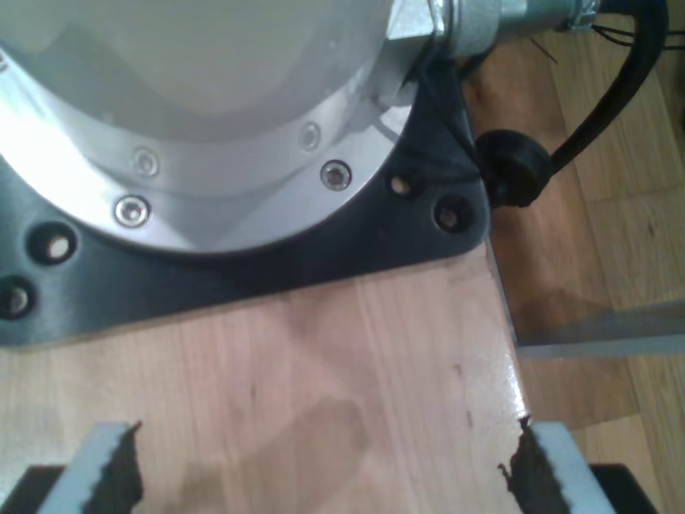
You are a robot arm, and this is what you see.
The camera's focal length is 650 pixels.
checking depth order, pixel 430,66 or pixel 195,376 nearer the camera?
Options: pixel 430,66 | pixel 195,376
pixel 430,66

How far back from the lens is pixel 352,39?
Options: 17 centimeters | 33 centimeters | 9 centimeters | 4 centimeters
9 centimeters

Check which of pixel 109,436 and pixel 497,378 is farther from the camera.
Options: pixel 497,378 | pixel 109,436
pixel 497,378

distance from camera to pixel 132,378?
Options: 11 centimeters | 7 centimeters | 18 centimeters
18 centimeters

Work out how far pixel 535,217 is from the camera's viewpoint.
Options: 99 centimeters | 34 centimeters | 70 centimeters | 49 centimeters
99 centimeters

